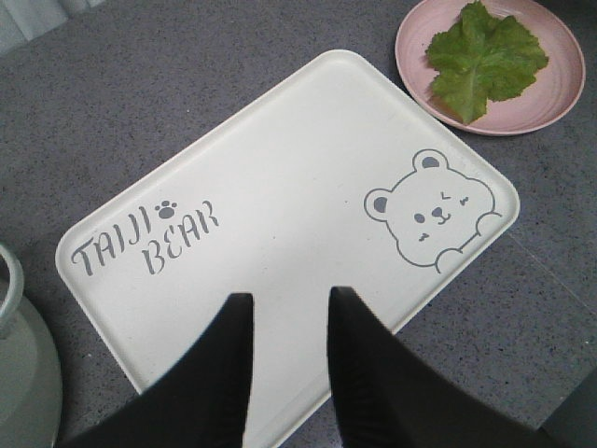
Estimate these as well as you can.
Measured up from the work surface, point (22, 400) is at 8cm.
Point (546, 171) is 0cm above the work surface.
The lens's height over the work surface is 42cm.
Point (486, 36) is 2cm above the work surface.
